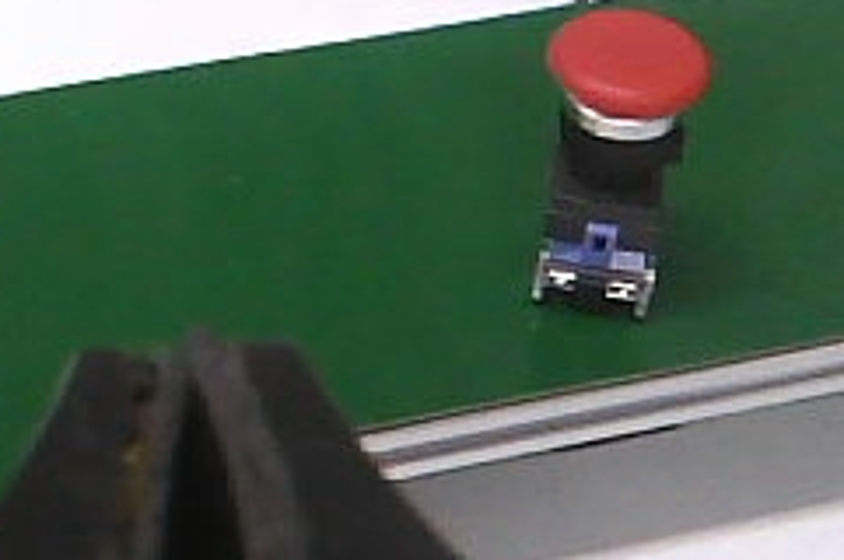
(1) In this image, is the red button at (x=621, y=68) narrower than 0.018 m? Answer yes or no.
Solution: No.
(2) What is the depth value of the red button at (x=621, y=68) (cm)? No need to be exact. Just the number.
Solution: 42
